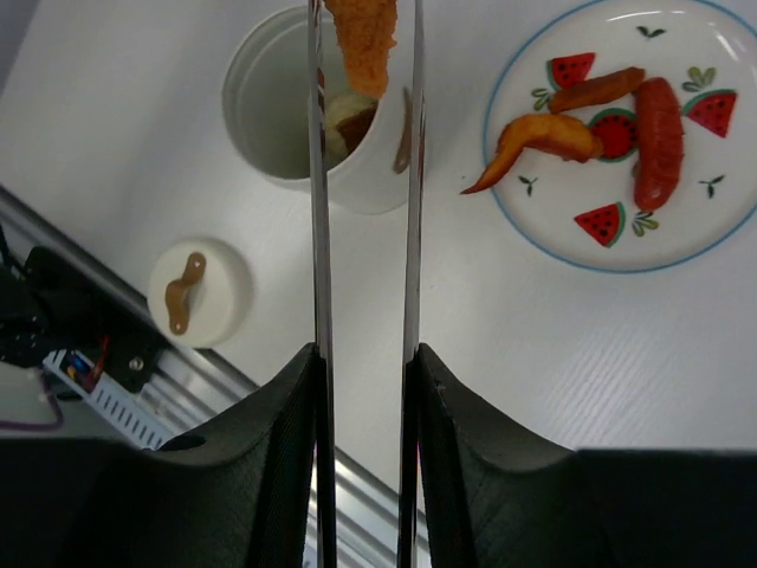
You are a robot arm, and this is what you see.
Please give distance of the plate at (710, 243) from the cup at (266, 113). Roughly is fine.
Answer: 0.33 meters
What is the longest dimension of the red strip? Roughly is fine.
Answer: 0.09 meters
